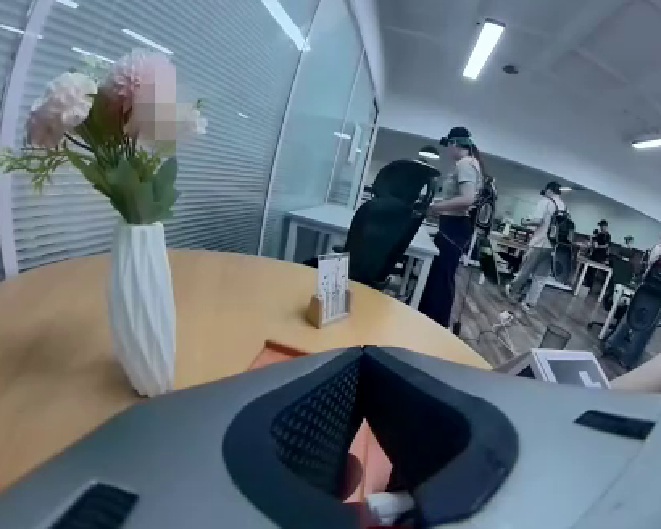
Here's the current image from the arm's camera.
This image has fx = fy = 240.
Estimate the camera's range to the spot at pixel x=305, y=183. Use meters.
=> 1.82
Seen from the camera, which is farther off, the spot at pixel x=386, y=342 or the spot at pixel x=565, y=99?
=> spot at pixel x=565, y=99
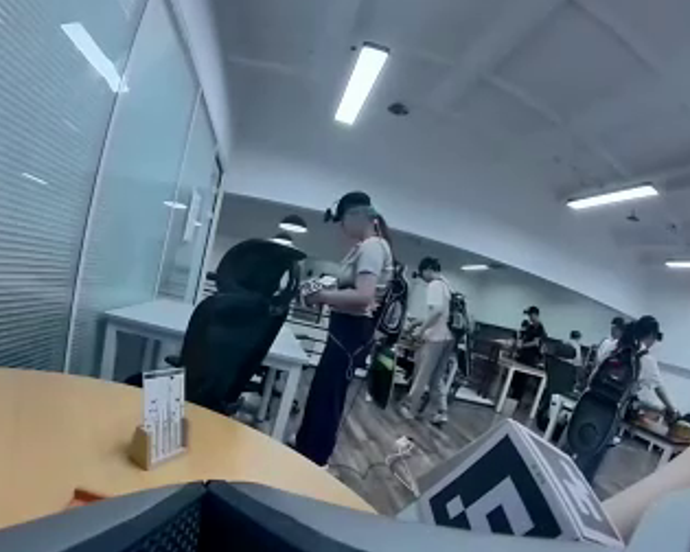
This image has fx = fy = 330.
Estimate the camera's range to the spot at pixel x=371, y=73. Use meters.
=> 2.84
Seen from the camera, which is farther off, the spot at pixel x=399, y=136 or the spot at pixel x=9, y=250?
=> spot at pixel x=399, y=136
